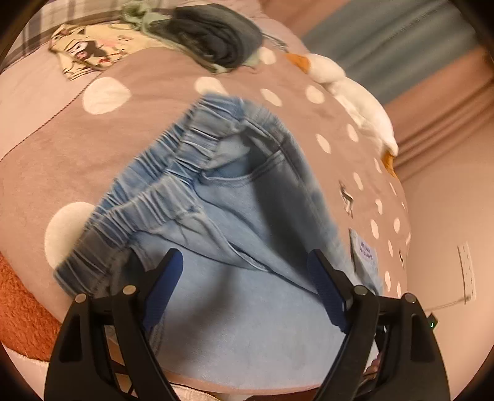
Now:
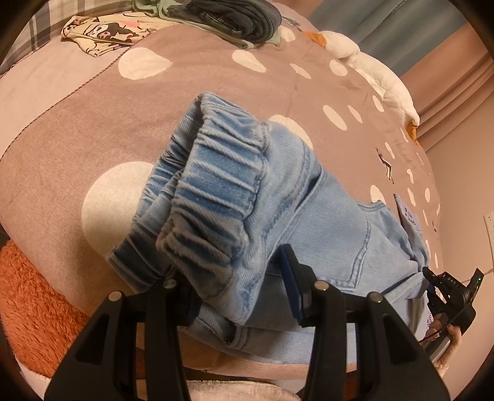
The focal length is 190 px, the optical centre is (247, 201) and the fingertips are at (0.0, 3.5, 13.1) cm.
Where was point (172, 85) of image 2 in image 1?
[124, 122]
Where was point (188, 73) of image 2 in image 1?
[141, 109]
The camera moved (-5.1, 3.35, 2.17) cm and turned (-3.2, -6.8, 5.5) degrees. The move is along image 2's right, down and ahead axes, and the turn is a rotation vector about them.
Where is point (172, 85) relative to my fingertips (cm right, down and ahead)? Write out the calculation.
Match in image 1: (124, 122)
Lens distortion: too large to triangulate
Depth ≈ 15.4 cm
Right of the camera ≈ -7.6 cm
Down from the camera ≈ -11.7 cm
From the fingertips = (right, down, depth) - fingertips = (-7.6, -11.7, 15.4) - (0.0, 3.5, 13.1) = (-7.6, -15.2, 2.3) cm
If I closed now, would that point be between the fingertips? no
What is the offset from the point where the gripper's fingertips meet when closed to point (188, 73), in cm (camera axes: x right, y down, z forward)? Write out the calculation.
Match in image 1: (141, 109)
Lens distortion: too large to triangulate
Depth ≈ 17.3 cm
Right of the camera ≈ -6.7 cm
Down from the camera ≈ -14.6 cm
From the fingertips = (right, down, depth) - fingertips = (-6.7, -14.6, 17.3) - (0.0, 3.5, 13.1) = (-6.7, -18.1, 4.2) cm
If I closed now, would that point be between the fingertips? no
